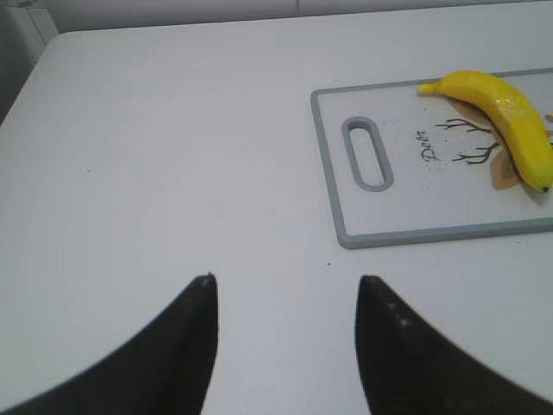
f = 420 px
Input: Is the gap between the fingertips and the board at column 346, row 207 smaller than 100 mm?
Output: no
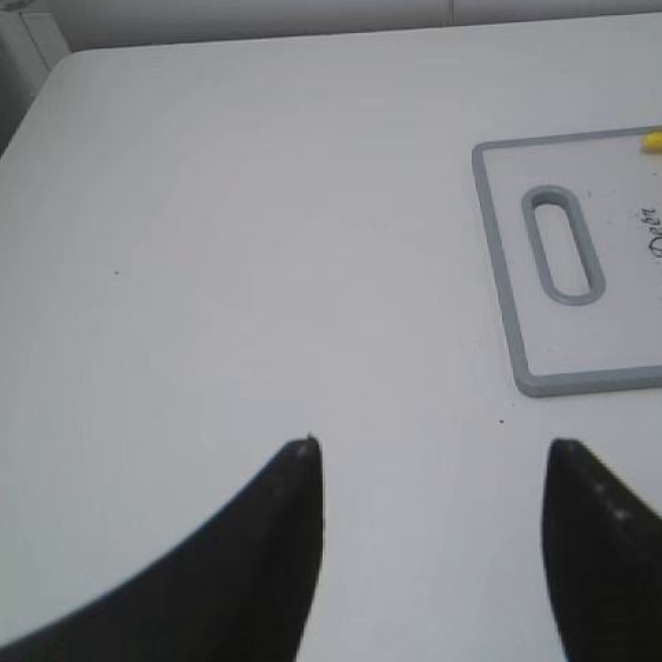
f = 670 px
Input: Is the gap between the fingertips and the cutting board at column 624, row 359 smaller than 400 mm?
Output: yes
